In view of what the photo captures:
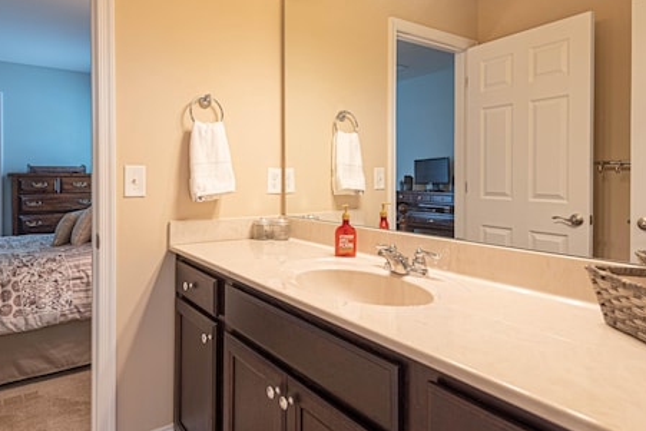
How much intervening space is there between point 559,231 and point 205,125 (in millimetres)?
1298

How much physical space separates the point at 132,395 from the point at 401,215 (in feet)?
4.11

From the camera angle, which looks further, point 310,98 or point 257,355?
point 310,98

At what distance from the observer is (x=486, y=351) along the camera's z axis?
0.75 meters

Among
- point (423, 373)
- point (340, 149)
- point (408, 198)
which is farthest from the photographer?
point (340, 149)

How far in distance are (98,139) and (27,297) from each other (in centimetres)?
131

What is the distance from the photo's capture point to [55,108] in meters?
4.77

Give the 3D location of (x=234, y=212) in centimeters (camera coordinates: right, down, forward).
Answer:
(-40, -2, 194)

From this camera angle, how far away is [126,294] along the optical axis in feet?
5.45

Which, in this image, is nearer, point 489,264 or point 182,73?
point 489,264

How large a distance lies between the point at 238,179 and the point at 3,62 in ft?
13.7

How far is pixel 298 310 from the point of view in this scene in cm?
107

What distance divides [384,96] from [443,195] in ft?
1.58

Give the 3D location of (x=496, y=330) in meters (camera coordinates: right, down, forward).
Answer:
(0.32, 0.21, 0.87)

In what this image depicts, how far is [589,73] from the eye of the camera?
108 cm

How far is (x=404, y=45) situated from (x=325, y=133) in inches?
20.9

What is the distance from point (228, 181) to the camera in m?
1.80

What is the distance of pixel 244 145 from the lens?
6.37 ft

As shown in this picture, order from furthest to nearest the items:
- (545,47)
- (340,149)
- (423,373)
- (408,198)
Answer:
(340,149), (408,198), (545,47), (423,373)

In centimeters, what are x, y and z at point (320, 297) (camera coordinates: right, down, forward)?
(-1, 19, 106)

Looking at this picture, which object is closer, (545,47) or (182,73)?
(545,47)

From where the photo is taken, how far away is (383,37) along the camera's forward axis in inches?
65.7

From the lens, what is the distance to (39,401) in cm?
220
